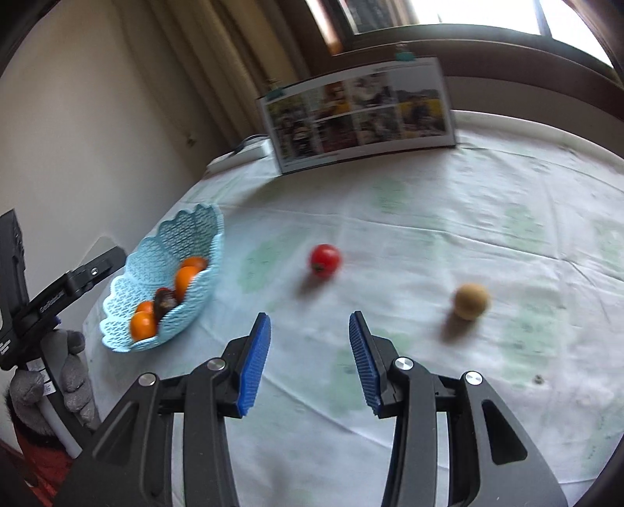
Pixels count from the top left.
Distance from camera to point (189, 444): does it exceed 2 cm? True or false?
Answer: true
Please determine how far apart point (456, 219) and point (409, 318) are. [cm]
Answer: They're about 11.3 cm apart.
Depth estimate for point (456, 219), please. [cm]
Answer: That's 19.5 cm.
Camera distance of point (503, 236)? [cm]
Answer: 16.2 cm.
